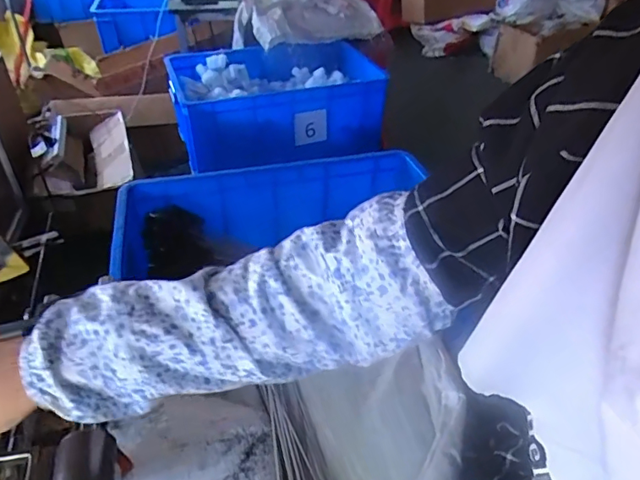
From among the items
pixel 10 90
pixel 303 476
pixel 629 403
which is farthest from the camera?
pixel 10 90

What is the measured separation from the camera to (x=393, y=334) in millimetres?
326

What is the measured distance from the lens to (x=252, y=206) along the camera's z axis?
3.281 feet

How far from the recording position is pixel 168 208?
3.112ft

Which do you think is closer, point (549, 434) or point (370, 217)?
point (549, 434)

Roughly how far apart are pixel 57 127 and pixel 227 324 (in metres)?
1.476

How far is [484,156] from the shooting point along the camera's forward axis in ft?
0.883

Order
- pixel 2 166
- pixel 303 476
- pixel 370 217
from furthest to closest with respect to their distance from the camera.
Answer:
pixel 2 166 → pixel 303 476 → pixel 370 217

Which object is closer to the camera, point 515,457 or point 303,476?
point 515,457

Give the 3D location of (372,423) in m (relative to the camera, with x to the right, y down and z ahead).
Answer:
(0.051, 0.180, 0.485)

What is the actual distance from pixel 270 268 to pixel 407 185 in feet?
2.658

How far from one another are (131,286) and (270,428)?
0.217m

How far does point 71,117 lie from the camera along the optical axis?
5.332 ft

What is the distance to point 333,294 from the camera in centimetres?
32.2

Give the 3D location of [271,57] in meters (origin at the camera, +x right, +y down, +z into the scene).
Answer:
(-0.157, -0.596, 1.616)

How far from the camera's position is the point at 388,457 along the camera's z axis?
46.7cm

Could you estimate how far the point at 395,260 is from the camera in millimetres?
298

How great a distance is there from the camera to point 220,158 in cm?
142.0

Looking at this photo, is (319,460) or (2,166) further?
(2,166)

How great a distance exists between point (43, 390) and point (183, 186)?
67.7 centimetres

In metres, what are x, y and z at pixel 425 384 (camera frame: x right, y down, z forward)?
(0.103, 0.141, 0.484)

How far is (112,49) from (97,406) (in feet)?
6.189

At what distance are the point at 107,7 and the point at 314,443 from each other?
192.7 centimetres
